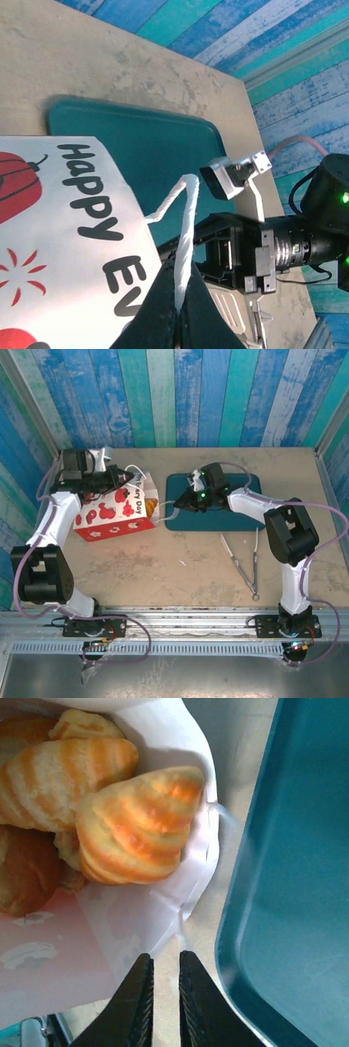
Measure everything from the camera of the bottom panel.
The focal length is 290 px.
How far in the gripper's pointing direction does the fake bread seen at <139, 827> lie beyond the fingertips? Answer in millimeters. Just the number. 71
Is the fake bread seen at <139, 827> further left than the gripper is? yes
